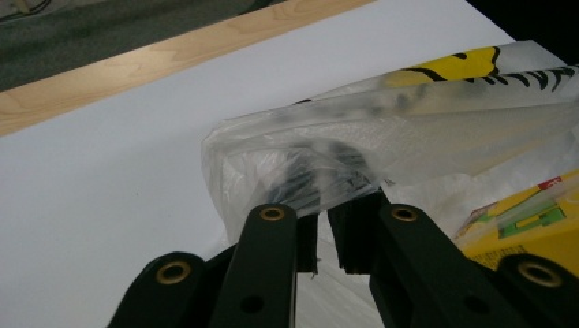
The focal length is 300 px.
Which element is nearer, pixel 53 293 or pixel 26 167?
pixel 53 293

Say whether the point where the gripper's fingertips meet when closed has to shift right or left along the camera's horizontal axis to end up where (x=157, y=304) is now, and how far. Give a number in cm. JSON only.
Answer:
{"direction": "left", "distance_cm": 3.1}

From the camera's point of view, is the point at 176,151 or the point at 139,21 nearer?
the point at 176,151

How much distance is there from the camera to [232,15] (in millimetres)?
1274

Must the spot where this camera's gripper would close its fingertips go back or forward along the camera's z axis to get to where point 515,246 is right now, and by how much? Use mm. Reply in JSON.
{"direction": "forward", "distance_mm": 28}

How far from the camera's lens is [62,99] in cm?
22.6

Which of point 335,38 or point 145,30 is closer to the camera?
point 335,38

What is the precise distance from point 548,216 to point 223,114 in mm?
203

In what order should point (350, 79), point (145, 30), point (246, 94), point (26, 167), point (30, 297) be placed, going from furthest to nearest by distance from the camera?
point (145, 30), point (350, 79), point (246, 94), point (26, 167), point (30, 297)

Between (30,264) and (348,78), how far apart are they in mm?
258

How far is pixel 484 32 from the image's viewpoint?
343 millimetres

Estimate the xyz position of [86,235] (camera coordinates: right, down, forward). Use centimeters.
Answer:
(-11.7, 4.1, 17.0)

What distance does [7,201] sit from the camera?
170 millimetres

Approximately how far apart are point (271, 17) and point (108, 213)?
0.252 meters

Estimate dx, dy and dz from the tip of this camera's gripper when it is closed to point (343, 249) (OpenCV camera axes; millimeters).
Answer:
(5, 21, -32)

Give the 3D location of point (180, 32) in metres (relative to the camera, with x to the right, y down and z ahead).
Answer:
(-0.435, -0.529, 1.180)

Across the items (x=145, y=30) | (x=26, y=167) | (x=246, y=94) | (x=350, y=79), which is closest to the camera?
(x=26, y=167)

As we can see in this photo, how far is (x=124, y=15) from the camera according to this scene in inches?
45.98

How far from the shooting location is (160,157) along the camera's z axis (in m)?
0.200

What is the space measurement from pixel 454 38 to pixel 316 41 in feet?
0.538

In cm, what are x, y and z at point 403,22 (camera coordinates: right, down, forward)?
(12.5, -15.5, 32.3)

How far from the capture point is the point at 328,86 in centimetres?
25.9

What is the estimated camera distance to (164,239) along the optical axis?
0.177 meters

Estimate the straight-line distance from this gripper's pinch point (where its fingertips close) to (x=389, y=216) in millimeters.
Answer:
46

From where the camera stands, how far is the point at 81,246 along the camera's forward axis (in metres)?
0.167

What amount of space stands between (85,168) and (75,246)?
4.9cm

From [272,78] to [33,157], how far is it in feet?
0.572
